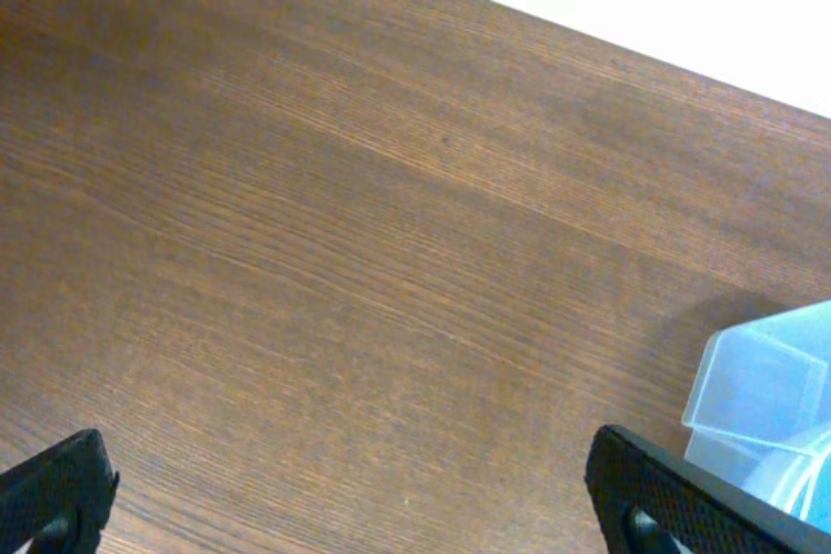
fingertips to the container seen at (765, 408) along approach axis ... 169 mm.
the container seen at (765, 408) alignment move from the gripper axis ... Right by 253 mm / down by 135 mm.
